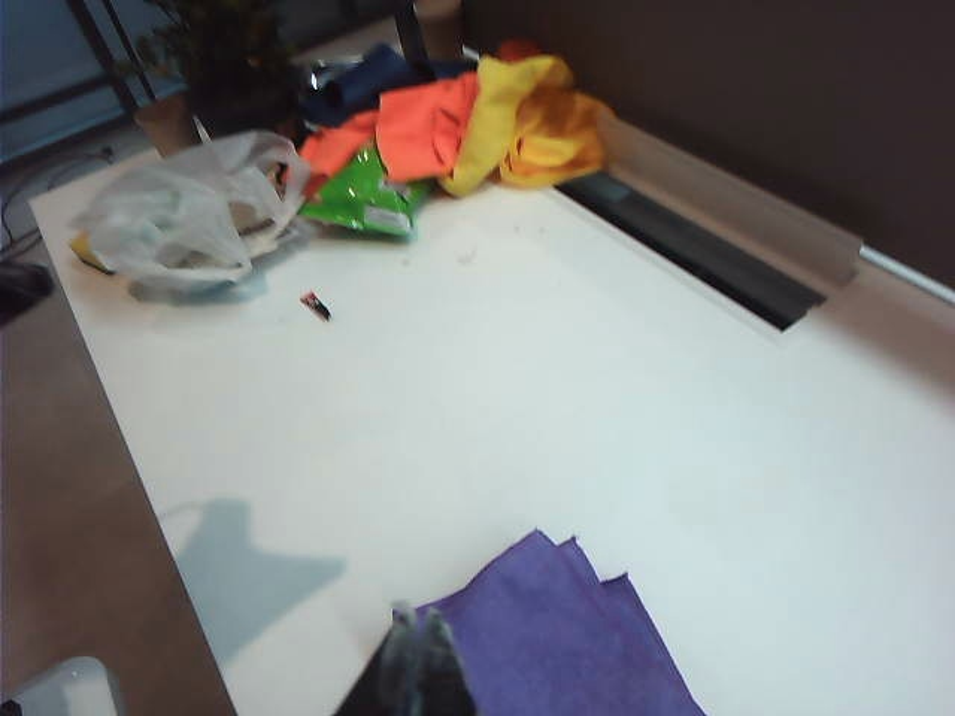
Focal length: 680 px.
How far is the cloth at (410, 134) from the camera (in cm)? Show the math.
Actual size ≈ 11.8 cm
Edges: (378, 142), (467, 121)
Size in pixels = √((467 - 378)² + (142 - 121)²) = 91 px
Distance = focal length × actual size / size in pixels = 680 × 11.8 / 91 = 88.2 cm
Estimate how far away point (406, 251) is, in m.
0.81
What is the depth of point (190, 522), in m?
0.59
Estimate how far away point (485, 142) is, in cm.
84.3
